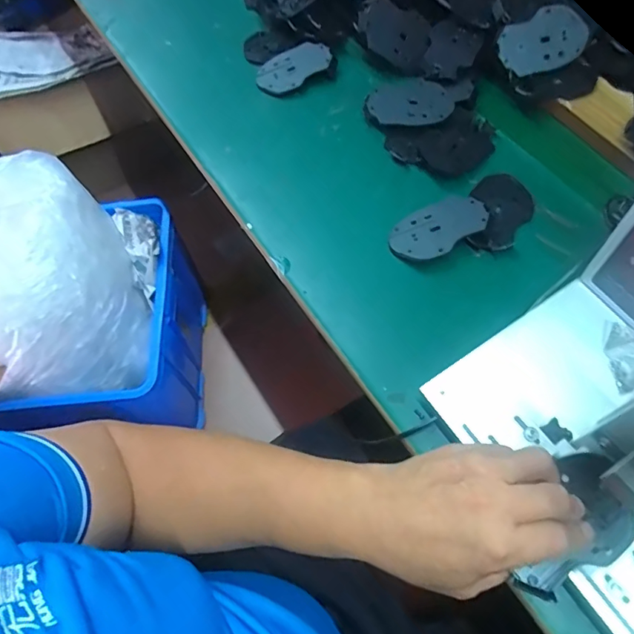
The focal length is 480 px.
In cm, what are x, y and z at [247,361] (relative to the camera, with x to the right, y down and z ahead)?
(-20.3, 13.2, 142.4)

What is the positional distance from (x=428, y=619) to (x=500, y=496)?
29.1cm

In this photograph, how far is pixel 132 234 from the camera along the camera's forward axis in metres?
1.099

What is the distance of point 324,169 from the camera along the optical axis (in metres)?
0.619

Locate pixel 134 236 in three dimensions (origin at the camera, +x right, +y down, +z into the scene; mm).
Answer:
(-407, -181, 1101)

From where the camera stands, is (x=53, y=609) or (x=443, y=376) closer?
(x=53, y=609)

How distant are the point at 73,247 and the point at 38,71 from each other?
29.42 inches

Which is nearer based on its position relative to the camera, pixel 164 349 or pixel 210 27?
pixel 210 27

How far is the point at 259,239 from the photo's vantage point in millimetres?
576

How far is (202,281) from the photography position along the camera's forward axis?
139.4 centimetres

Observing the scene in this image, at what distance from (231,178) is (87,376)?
58.8 centimetres

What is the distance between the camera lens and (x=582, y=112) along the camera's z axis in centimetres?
59.5

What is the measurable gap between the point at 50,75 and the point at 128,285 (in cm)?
72.9

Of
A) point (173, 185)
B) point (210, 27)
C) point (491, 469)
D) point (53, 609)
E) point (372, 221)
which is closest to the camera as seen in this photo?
point (53, 609)

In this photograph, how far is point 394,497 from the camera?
32.8 cm

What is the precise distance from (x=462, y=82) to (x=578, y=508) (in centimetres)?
54.0

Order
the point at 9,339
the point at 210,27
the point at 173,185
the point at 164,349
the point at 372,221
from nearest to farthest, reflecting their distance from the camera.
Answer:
the point at 372,221 → the point at 210,27 → the point at 9,339 → the point at 164,349 → the point at 173,185

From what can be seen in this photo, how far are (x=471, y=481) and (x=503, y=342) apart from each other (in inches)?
7.29

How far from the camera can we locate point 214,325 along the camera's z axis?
139.7cm

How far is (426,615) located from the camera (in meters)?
0.507

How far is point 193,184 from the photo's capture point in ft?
5.541

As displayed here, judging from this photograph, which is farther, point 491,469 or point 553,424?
point 553,424

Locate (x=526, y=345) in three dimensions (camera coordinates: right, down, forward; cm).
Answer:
(20.5, 2.8, 45.5)
